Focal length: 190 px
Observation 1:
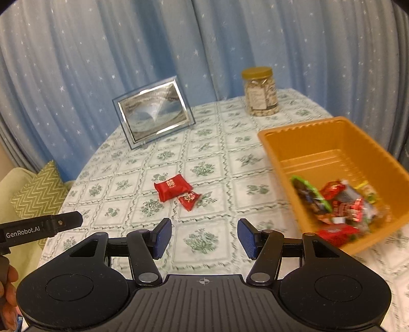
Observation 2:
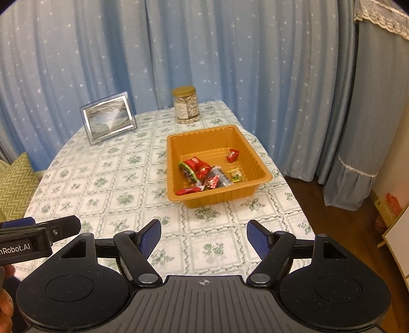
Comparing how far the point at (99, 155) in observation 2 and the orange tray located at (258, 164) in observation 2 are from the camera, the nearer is the orange tray located at (258, 164) in observation 2.
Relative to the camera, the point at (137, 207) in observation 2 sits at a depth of 0.439 metres.
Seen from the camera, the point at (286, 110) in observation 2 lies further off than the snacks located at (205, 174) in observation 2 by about 0.658 metres.
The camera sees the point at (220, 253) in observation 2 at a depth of 0.332 metres.
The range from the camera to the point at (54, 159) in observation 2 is 0.678 metres.
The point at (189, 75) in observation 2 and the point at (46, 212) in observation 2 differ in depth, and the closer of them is the point at (46, 212) in observation 2.
